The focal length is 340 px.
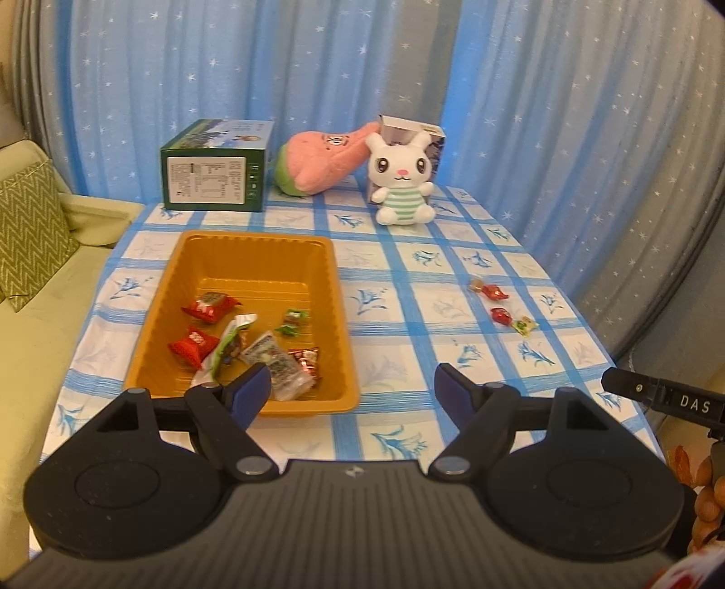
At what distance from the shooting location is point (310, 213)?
25.58 inches

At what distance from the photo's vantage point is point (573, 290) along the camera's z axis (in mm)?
1125

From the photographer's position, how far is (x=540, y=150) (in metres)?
0.81

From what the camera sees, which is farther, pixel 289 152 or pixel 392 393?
pixel 289 152

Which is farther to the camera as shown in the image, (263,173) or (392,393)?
(263,173)

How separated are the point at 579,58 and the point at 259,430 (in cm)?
108.7

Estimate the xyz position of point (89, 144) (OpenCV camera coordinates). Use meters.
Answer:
(-0.988, -0.533, 0.895)

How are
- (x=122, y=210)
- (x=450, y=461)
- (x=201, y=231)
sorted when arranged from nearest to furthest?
1. (x=450, y=461)
2. (x=201, y=231)
3. (x=122, y=210)

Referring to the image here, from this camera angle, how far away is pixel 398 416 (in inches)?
13.66

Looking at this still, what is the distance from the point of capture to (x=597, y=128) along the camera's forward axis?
0.74m

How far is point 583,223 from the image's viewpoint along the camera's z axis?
947mm

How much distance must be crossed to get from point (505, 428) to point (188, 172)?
634 millimetres

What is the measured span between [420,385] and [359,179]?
1.943 feet

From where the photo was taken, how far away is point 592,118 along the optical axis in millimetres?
683

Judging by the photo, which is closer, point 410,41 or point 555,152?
point 410,41

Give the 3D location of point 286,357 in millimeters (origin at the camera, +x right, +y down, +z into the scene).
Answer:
(-71, 75, 350)

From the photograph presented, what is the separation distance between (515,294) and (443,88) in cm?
56.1

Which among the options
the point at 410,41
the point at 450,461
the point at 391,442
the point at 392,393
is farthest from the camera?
the point at 410,41

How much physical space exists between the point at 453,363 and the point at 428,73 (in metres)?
0.69

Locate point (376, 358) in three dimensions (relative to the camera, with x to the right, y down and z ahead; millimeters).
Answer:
(28, 88, 407)

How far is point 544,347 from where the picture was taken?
463 millimetres

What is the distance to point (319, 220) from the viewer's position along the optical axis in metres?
0.63

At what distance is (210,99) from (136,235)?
0.53 m
